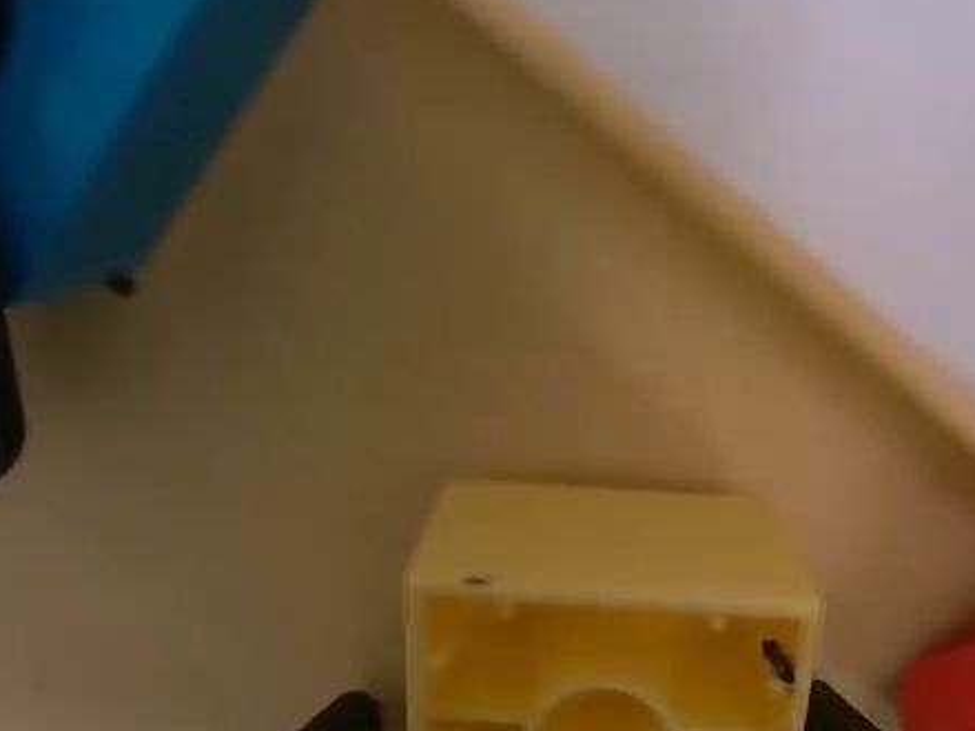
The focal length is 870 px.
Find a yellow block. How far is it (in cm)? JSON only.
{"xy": [606, 543], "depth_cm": 7.7}
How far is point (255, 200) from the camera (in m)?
0.081
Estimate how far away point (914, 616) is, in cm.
9.4
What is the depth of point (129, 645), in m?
0.099
